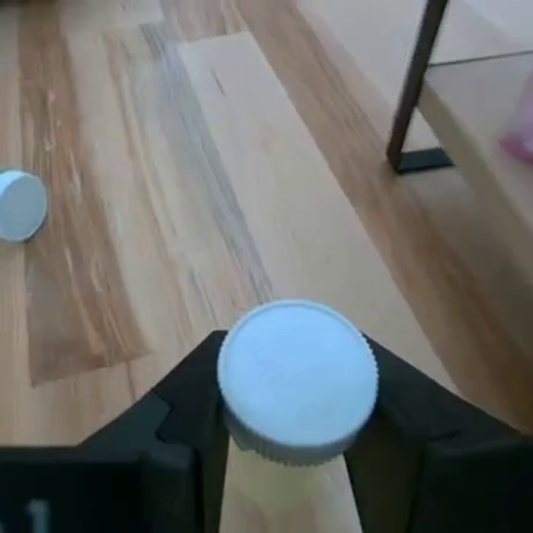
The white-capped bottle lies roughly 3.3 centimeters from the fingertips.
